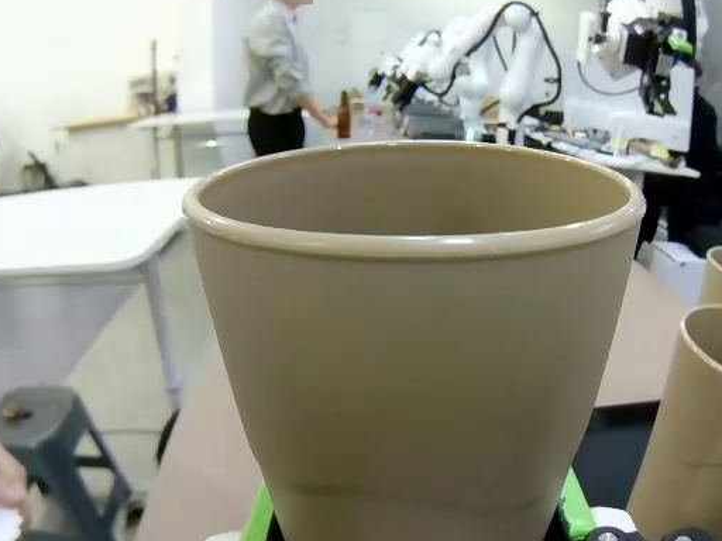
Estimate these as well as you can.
Which of the spot at [694, 278] and the spot at [337, 179] is the camera farther from? Format: JSON Answer: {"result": "spot at [694, 278]"}
In this image, which is closer: the spot at [337, 209] or the spot at [358, 127]? Format: JSON Answer: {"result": "spot at [337, 209]"}
Please report how much more distance separates the camera from the spot at [213, 390] than from the spot at [206, 526]. Give it in cm. Format: JSON Answer: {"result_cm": 13.8}
